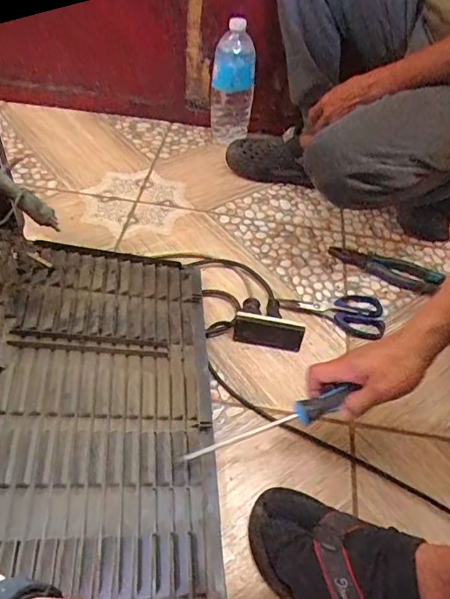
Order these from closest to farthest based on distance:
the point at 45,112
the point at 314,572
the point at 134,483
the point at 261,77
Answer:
the point at 314,572, the point at 134,483, the point at 261,77, the point at 45,112

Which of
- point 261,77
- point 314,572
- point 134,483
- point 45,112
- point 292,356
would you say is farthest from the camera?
point 45,112

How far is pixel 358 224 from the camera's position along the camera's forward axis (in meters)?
0.936

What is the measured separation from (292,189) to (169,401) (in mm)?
569

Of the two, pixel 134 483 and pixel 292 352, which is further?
pixel 292 352

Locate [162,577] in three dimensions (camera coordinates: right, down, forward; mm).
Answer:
(-62, 279, 477)

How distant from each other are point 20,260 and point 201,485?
1.260ft

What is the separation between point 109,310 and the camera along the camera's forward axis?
26.14 inches

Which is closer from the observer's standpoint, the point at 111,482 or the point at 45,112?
the point at 111,482

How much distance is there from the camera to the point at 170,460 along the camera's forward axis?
0.552 m

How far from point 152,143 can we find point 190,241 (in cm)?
35.3

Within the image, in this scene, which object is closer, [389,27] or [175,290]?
[175,290]

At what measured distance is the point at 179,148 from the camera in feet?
3.494

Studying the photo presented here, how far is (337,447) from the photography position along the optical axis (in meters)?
0.624

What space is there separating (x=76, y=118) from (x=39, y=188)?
0.922ft

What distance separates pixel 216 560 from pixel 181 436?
0.456 feet

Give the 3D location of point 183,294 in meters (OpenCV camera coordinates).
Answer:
(-0.062, -0.008, 0.719)

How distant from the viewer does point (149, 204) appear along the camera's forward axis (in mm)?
920

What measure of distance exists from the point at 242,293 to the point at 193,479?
33.1 cm

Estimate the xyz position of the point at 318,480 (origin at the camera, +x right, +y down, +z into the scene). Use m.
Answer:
(0.114, 0.221, 0.581)

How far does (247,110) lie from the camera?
105.0cm

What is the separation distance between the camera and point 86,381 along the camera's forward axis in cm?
58.7

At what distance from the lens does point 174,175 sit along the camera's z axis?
0.983 m
